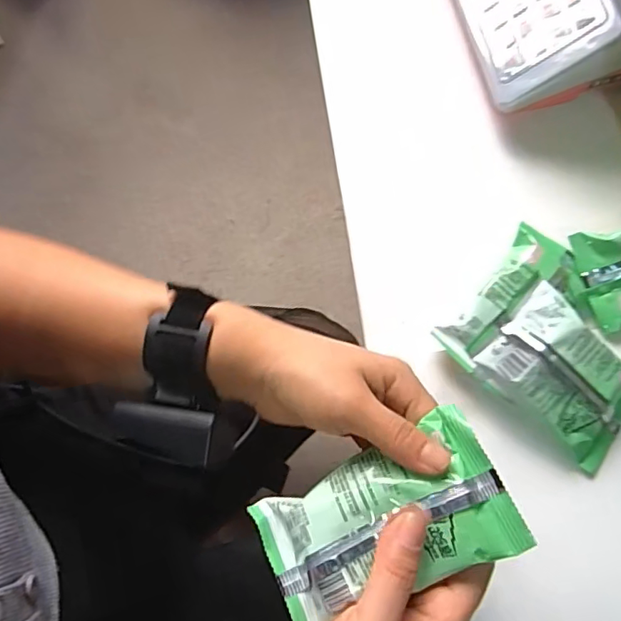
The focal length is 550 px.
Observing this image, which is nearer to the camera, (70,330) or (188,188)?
(70,330)

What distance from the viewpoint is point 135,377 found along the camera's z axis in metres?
0.330

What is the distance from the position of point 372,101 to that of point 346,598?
606 mm

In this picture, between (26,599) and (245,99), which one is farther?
(245,99)

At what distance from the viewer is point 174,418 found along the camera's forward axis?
315mm

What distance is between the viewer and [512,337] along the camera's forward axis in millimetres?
385

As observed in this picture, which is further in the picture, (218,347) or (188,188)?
(188,188)

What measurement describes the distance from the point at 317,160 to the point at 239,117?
0.584ft

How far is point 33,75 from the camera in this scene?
1.085 meters

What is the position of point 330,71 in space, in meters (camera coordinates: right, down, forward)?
(0.028, -0.305, 0.720)

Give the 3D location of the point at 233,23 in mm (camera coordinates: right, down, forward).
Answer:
(-145, -546, 1100)

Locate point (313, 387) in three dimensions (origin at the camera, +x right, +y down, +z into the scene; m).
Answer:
(0.002, 0.040, 0.280)

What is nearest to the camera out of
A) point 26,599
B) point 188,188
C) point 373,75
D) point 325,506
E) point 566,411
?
point 26,599

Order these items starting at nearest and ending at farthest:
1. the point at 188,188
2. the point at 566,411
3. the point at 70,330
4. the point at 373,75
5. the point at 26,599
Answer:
the point at 26,599
the point at 70,330
the point at 566,411
the point at 373,75
the point at 188,188

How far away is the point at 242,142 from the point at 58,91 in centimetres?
36.1

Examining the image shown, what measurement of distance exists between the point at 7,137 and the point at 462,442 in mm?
1088

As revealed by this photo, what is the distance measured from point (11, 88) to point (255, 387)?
104.1 centimetres

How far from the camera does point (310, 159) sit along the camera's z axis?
977 millimetres

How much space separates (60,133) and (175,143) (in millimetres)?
217

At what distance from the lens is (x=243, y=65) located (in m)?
1.060

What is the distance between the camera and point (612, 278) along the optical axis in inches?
16.06

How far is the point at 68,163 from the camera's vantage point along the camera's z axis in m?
1.055

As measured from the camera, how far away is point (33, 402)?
429 mm
